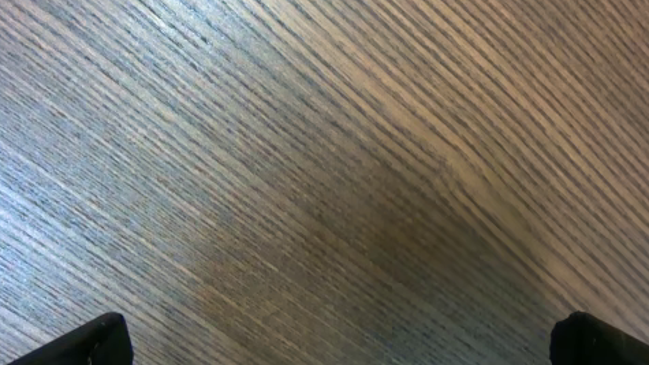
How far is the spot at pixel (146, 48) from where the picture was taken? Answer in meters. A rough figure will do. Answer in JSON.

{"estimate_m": 0.11}

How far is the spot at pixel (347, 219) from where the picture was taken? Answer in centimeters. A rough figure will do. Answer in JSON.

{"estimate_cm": 12}

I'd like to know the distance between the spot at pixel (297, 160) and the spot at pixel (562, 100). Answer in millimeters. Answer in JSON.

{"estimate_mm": 74}

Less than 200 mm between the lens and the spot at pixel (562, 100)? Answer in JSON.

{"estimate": true}

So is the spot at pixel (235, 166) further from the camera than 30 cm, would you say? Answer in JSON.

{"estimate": false}

